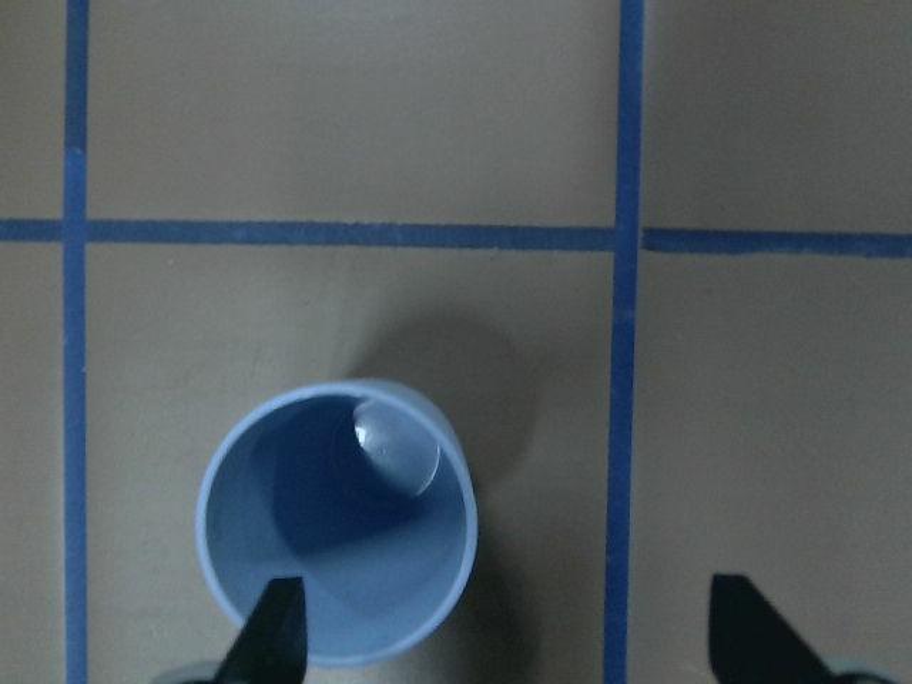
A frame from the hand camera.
Along where the gripper points, the separation between its tips and the blue cup is eleven centimetres.
The side offset from the fingertips to the blue cup works out to six centimetres left.
